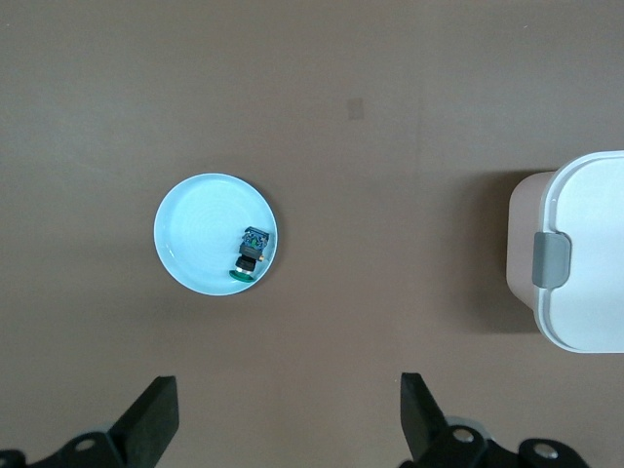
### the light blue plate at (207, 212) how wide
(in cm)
18.4 cm.

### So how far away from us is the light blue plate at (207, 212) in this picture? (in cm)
56.9 cm.

